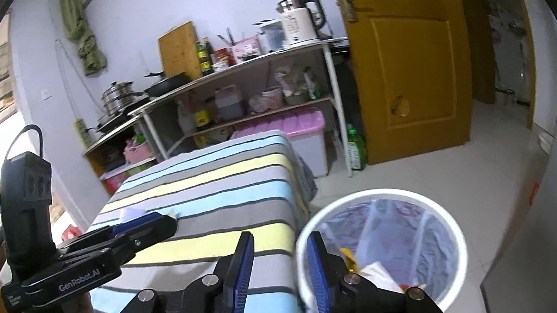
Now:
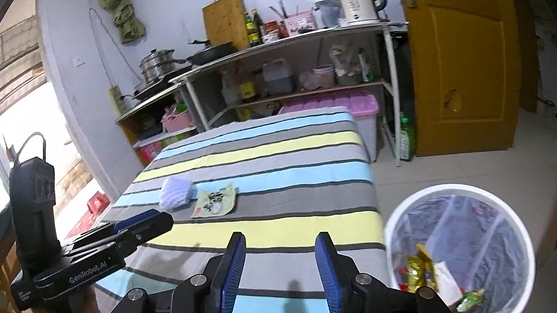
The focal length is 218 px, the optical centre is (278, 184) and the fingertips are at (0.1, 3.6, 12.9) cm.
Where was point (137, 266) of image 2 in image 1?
[115, 285]
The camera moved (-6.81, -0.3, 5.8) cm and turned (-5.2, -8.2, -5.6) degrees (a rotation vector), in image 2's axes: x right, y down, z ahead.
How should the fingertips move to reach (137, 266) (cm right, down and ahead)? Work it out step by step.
In image 1: (115, 285)
Lens distortion: too large to triangulate
Depth ≈ 25.7 cm
Right of the camera ≈ -21.1 cm
Down from the camera ≈ 12.2 cm
Offset = (right, down, depth) - fingertips = (-21.1, 12.2, 25.7) - (0.1, 3.6, 12.9) = (-21.2, 8.6, 12.8) cm
Would the fingertips close on that exact spot? no
